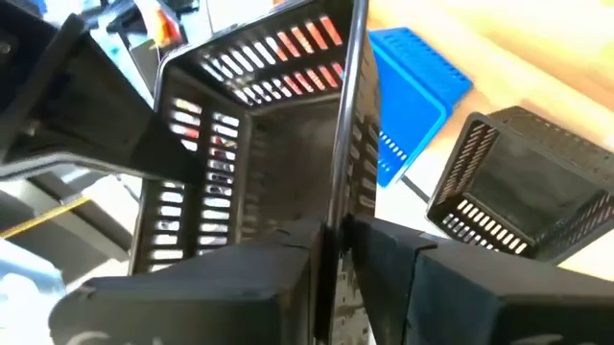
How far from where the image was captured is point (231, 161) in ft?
0.681

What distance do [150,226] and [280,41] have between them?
126mm

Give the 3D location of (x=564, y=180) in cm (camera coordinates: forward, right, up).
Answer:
(29.8, 24.9, -0.6)

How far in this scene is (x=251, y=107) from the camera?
8.28 inches

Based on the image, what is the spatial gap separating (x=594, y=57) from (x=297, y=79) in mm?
237

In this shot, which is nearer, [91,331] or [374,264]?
[91,331]

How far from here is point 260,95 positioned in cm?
19.9

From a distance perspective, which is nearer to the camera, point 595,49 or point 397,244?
point 397,244

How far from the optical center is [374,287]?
0.266 ft

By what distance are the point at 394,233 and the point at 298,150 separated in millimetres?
127

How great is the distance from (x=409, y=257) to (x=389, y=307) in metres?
0.015

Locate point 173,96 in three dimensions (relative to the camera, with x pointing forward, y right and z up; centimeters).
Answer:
(18.1, -7.9, 4.6)

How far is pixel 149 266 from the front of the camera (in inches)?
6.86

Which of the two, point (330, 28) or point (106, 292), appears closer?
point (106, 292)

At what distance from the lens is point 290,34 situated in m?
0.157

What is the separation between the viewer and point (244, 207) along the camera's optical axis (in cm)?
20.5

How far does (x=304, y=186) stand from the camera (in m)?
0.193

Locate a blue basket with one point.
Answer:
[414,80]
